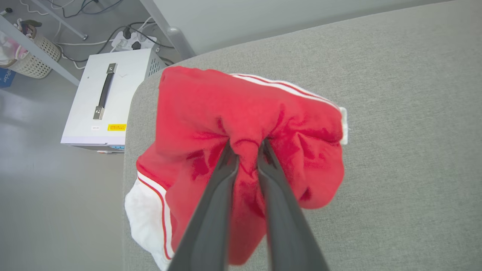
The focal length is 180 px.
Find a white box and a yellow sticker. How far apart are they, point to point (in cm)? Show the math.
White box: pixel (109, 98), depth: about 58.4 cm
Yellow sticker: pixel (117, 127), depth: about 54.6 cm
Gap across the image: about 10.7 cm
Depth gap = 58.4 - 54.6 = 3.8 cm
Straight-line distance = sqrt(gap across the image^2 + depth gap^2) = sqrt(10.7^2 + 3.8^2) = 11.4 cm
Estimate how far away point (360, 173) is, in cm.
21.7
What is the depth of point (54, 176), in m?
0.777
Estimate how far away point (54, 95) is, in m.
0.896
